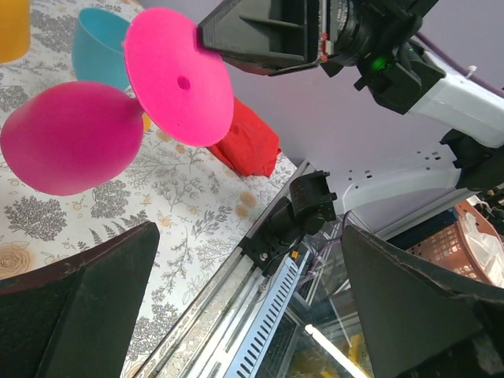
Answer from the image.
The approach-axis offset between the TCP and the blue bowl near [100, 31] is 33.6 cm.
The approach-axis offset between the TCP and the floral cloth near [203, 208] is 23.7 cm.
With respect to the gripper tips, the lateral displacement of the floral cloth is 8.2 cm to the left.
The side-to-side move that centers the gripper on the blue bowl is 19.6 cm to the left.
